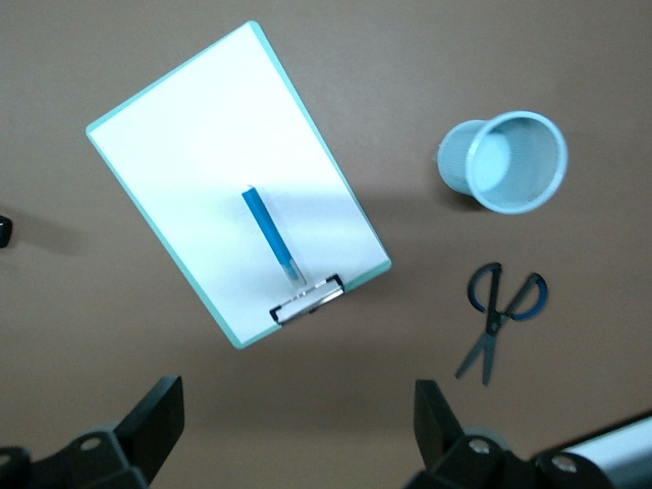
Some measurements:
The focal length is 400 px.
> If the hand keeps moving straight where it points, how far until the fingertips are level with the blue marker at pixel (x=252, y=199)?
about 0.281 m
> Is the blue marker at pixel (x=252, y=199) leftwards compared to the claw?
yes
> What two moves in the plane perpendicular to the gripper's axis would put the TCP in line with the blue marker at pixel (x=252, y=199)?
left: 0.070 m; up: 0.080 m
